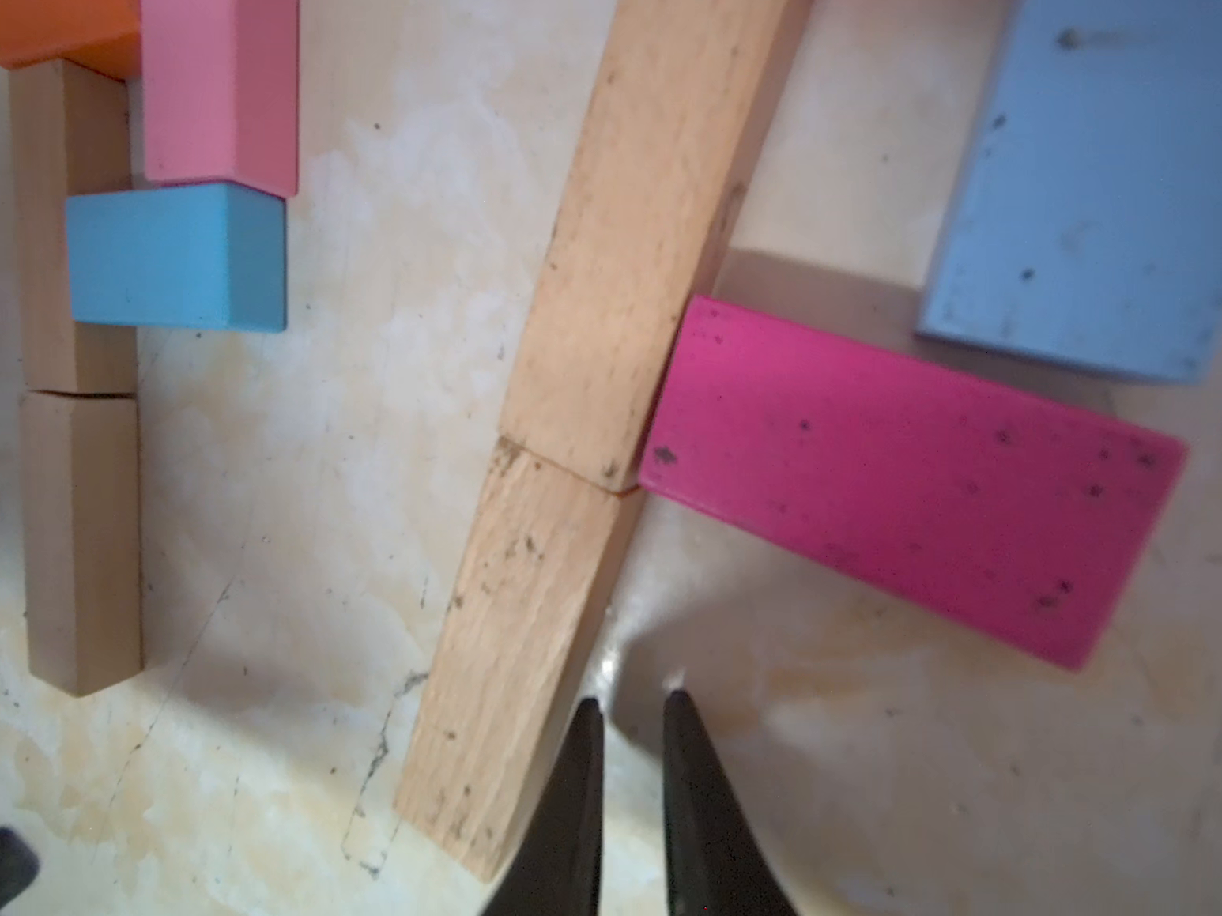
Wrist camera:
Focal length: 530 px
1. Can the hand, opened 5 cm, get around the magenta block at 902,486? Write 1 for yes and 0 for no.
1
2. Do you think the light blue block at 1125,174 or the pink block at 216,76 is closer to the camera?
light blue block
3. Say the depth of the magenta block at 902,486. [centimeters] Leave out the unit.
7
